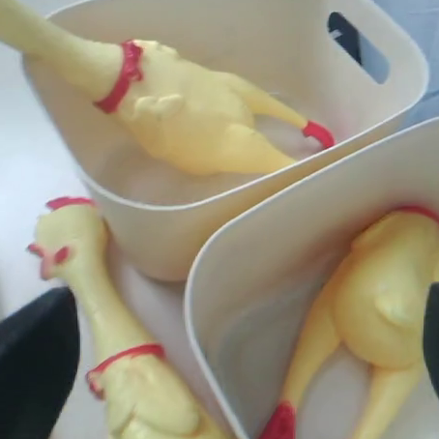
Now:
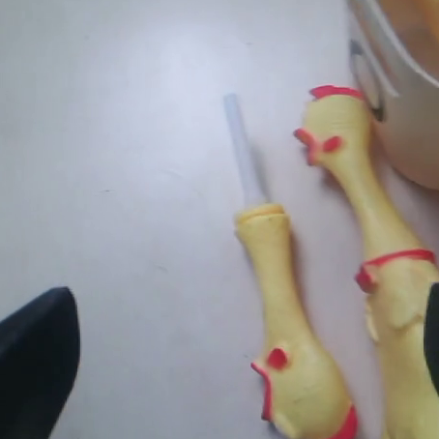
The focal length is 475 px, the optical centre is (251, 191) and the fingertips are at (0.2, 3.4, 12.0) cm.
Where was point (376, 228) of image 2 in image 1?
[103, 333]
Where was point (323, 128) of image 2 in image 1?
[54, 240]
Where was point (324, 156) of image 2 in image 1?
[55, 268]
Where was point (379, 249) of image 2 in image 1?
[104, 354]
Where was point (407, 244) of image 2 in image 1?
[131, 342]
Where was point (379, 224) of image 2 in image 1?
[106, 329]
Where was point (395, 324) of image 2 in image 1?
[114, 428]
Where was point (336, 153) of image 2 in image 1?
[67, 263]
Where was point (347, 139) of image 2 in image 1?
[77, 248]
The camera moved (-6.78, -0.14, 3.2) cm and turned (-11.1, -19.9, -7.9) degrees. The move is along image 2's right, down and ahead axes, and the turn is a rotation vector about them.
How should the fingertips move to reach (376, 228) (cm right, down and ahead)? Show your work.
Same point in image 1: (103, 333)
Lens distortion: small
Without the rotation = (103, 333) rotated by (11.1, 19.9, 7.9) degrees = (264, 223)
Disparity in x = 264 - 376 = -112 px
Pixels from centre = 264 - 251 = 13 px
Depth = (focal length * move right - pixels from centre * move ahead) / disparity = (475 * (-6.78) - 13 * 3.2) / (-112) = (-3220.5 - 41.6) / (-112) = -3262.1 / (-112) = 29.1 cm
Right of the camera = (x - centre x) * depth / focal length = (376 - 251) * 29.1 / 475 = 7.7 cm
Down from the camera = (y - centre y) * depth / focal length = (228 - 191) * 29.1 / 475 = 2.3 cm
Offset = (right, down, depth) - fingertips = (7.7, 2.3, 29.1) - (0.2, 3.4, 12.0) = (7.5, -1.1, 17.1) cm
Between the fingers? no
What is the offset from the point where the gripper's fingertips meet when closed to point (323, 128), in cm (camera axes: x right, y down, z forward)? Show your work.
Same point in image 1: (54, 240)
Lens distortion: small
Without the rotation = (54, 240) rotated by (11.1, 19.9, 7.9) degrees = (231, 132)
Disparity in x = 231 - 323 = -92 px
Pixels from centre = 231 - 251 = -20 px
Depth = (focal length * move right - pixels from centre * move ahead) / disparity = (475 * (-6.78) - (-20) * 3.2) / (-92) = (-3220.5 - (-64)) / (-92) = -3156.5 / (-92) = 34.3 cm
Right of the camera = (x - centre x) * depth / focal length = (323 - 251) * 34.3 / 475 = 5.2 cm
Down from the camera = (y - centre y) * depth / focal length = (128 - 191) * 34.3 / 475 = -4.5 cm
Offset = (right, down, depth) - fingertips = (5.2, -4.5, 34.3) - (0.2, 3.4, 12.0) = (5.0, -7.9, 22.3) cm
Between the fingers? no
